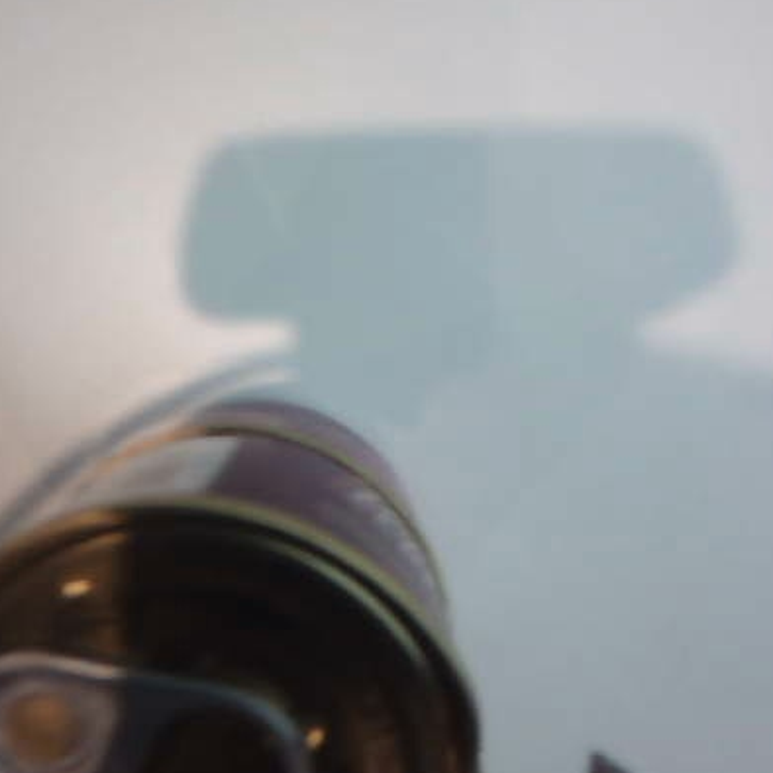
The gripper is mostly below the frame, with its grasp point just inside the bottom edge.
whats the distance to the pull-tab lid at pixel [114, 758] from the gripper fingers 1.9 centimetres.
